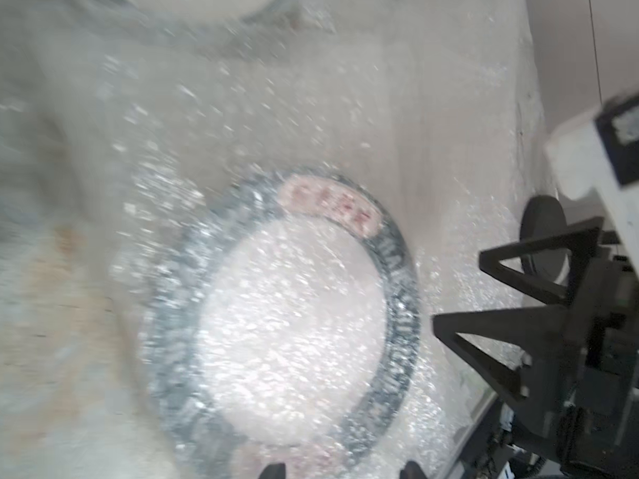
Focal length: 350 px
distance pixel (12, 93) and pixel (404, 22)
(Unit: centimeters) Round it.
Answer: 26 cm
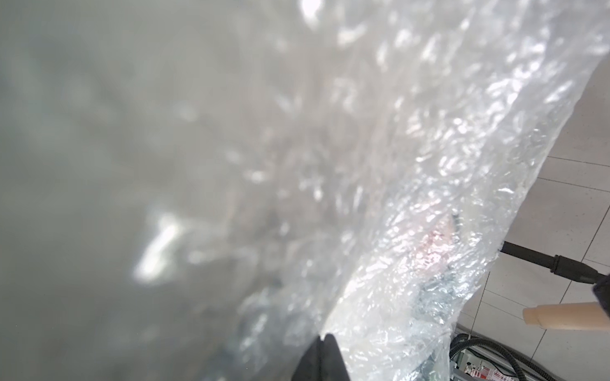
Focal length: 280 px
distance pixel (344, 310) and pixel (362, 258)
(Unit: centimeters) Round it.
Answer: 2 cm
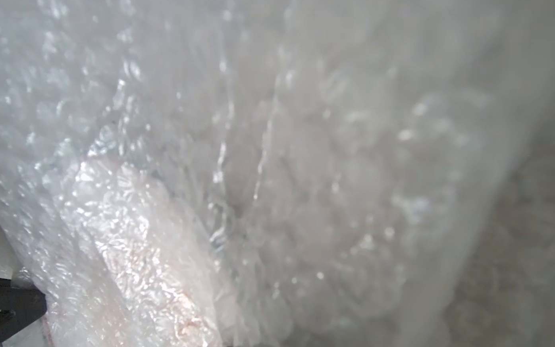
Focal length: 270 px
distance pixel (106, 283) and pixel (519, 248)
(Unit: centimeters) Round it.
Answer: 17 cm
